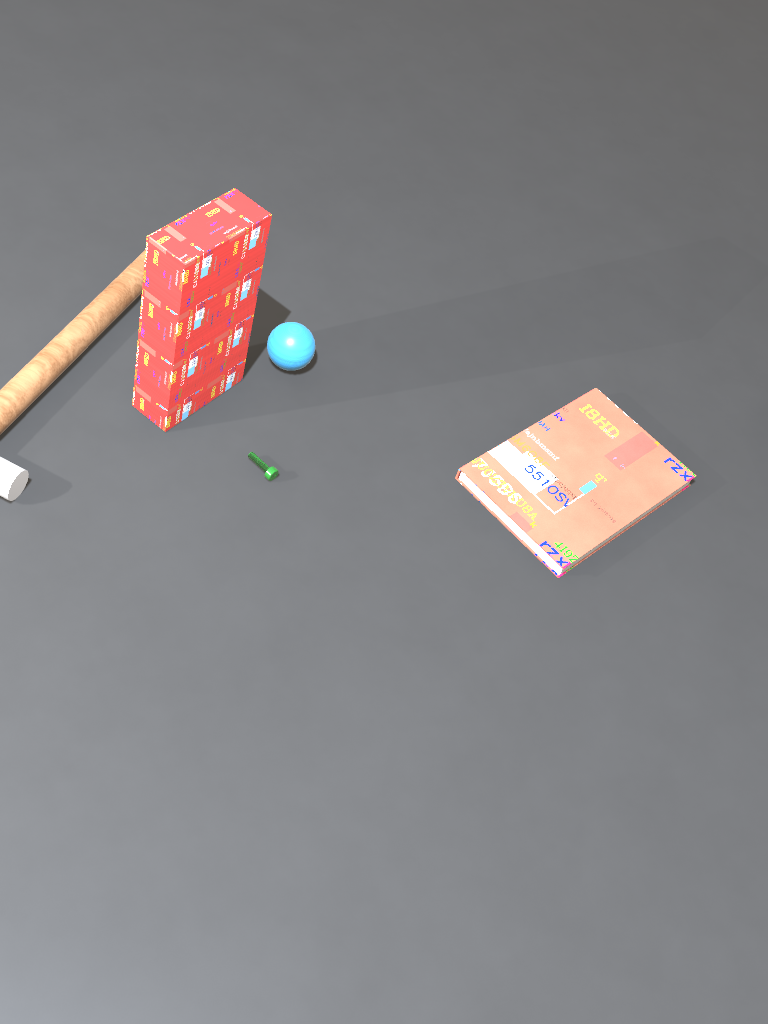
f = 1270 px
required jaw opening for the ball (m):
0.041
